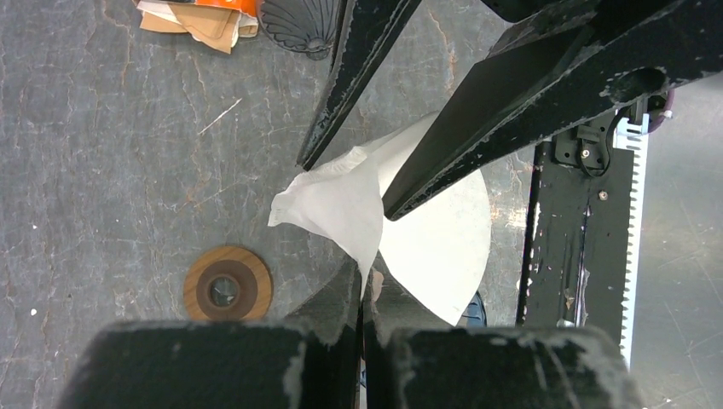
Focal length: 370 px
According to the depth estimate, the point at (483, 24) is 47.2 centimetres from the camera.
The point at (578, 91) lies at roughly 7.8 centimetres from the camera.
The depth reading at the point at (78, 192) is 43.8 centimetres.
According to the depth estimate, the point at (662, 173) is 44.7 centimetres from the camera.
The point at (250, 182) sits 44.2 centimetres from the camera.
